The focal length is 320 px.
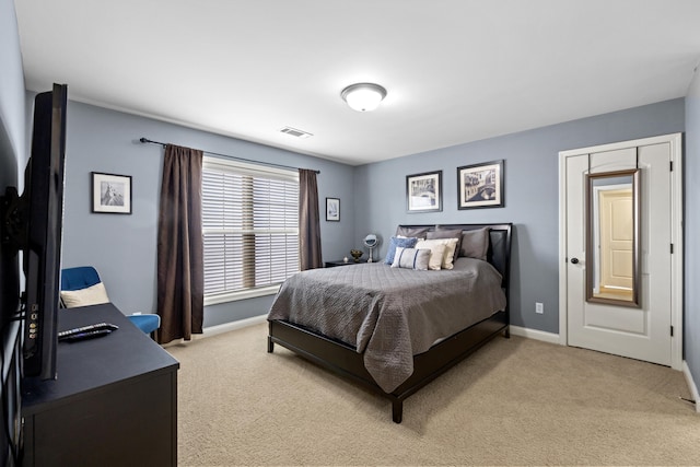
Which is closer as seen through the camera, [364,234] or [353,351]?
[353,351]

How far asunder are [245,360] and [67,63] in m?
2.72

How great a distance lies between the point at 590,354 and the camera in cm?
319

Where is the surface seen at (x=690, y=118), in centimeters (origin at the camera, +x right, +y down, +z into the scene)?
(276, -93, 260)

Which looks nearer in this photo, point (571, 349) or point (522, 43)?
point (522, 43)

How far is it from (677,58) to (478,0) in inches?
66.9

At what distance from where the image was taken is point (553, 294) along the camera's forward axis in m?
3.53

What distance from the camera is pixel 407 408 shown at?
7.36 ft

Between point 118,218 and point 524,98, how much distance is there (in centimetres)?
394

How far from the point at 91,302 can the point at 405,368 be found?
8.30 feet

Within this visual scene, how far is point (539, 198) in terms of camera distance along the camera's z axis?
11.9ft

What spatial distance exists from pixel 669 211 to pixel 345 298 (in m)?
3.00

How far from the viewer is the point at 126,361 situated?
1.07 metres

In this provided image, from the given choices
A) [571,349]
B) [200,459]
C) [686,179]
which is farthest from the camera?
[571,349]

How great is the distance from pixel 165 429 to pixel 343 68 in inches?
90.5

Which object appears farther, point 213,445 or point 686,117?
point 686,117

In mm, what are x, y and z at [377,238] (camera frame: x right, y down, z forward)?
(452, 89, 5195)

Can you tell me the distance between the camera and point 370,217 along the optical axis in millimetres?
5344

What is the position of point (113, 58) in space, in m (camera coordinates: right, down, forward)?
(-1.62, -1.20, 2.19)

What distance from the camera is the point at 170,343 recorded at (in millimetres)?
3402

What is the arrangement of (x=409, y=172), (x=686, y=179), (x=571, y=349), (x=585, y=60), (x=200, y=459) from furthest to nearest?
1. (x=409, y=172)
2. (x=571, y=349)
3. (x=686, y=179)
4. (x=585, y=60)
5. (x=200, y=459)

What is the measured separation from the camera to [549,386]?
2.54 meters

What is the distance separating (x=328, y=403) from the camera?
2.31 m
